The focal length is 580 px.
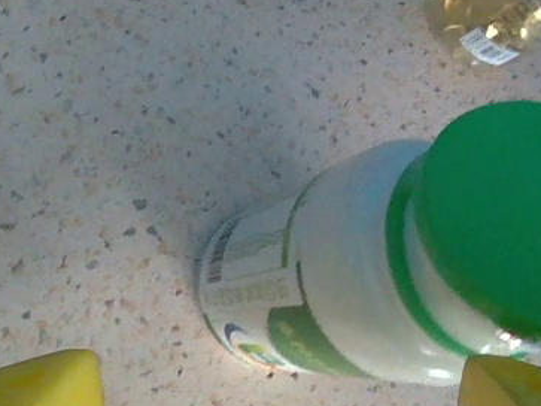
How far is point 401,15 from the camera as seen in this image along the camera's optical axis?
0.240m

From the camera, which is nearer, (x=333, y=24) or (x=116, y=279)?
(x=116, y=279)

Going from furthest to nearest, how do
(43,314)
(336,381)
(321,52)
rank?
1. (321,52)
2. (336,381)
3. (43,314)

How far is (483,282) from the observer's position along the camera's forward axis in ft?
0.274

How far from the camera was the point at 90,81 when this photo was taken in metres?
0.178

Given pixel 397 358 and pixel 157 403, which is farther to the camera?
pixel 157 403

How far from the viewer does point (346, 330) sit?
11.3cm

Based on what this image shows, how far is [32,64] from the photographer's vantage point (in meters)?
0.171

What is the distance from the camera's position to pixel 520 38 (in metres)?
0.222

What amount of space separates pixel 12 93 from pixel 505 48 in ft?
0.601

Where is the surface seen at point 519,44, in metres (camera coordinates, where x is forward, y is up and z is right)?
(0.226, 0.063, 0.099)

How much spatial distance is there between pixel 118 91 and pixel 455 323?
0.423 feet

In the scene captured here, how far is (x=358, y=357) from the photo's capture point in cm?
11.5

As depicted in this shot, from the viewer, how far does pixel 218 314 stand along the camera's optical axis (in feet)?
0.545

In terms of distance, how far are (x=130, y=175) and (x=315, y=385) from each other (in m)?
0.089

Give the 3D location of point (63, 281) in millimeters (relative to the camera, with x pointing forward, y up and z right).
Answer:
(163, -22, -58)

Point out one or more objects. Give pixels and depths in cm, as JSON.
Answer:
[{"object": "white pill bottle", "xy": [331, 291], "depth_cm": 11.4}]

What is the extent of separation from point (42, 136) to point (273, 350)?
0.296 feet
